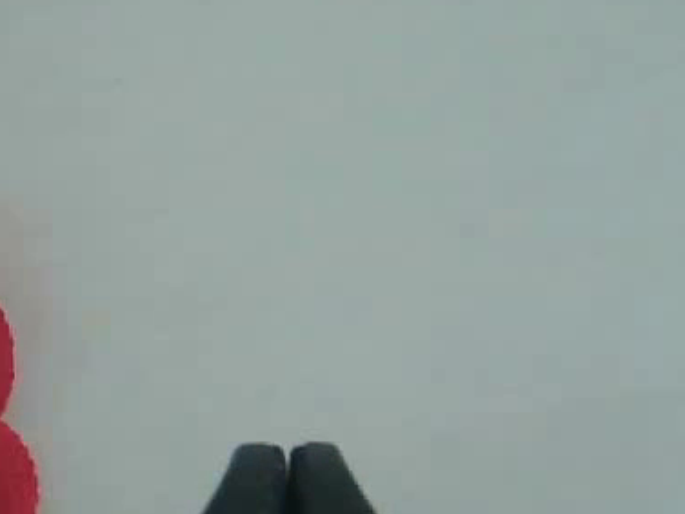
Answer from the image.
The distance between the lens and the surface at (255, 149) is 24.2 centimetres.
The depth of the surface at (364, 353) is 21.3 centimetres.
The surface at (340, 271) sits 22.4 centimetres from the camera.
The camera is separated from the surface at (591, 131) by 24.4 centimetres.
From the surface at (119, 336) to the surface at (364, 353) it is 6.0 centimetres.
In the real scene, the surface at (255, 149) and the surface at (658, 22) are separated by 12.1 centimetres, point to point.
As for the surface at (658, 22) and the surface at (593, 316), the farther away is the surface at (658, 22).
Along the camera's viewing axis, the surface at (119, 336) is 21.5 centimetres out.
